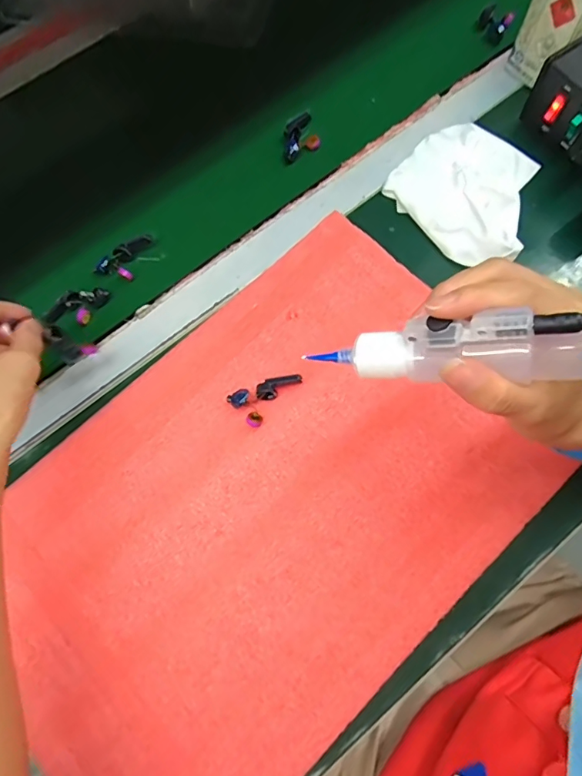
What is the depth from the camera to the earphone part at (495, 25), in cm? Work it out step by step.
Opposite edges: (513, 12), (492, 45)
Actual span parallel to the image plane ≈ 3.9 cm
Apparent span = √((513 - 492)² + (45 - 12)²) = 39 px
Focal length ≈ 480 px
Depth = focal length × actual span / apparent span = 480 × 3.9 / 39 = 48.0 cm
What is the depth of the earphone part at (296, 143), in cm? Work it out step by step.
Opposite edges: (283, 158), (320, 139)
Actual span parallel to the image plane ≈ 3.8 cm
Apparent span = √((320 - 283)² + (158 - 139)²) = 42 px
Depth = focal length × actual span / apparent span = 480 × 3.8 / 42 = 43.4 cm
